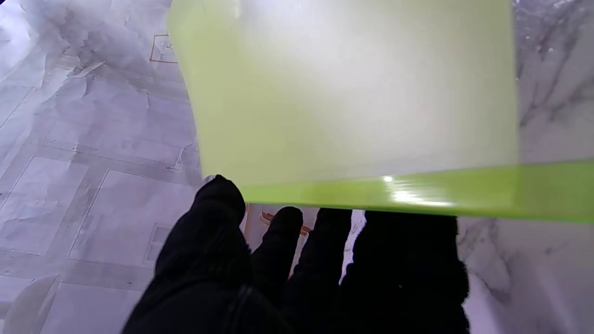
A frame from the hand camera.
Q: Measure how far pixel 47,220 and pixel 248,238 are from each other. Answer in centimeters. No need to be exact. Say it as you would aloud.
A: forty-five centimetres
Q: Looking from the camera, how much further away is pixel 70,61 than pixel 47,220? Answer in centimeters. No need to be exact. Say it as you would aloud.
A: eighteen centimetres
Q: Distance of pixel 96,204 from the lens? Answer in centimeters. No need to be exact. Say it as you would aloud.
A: sixty centimetres
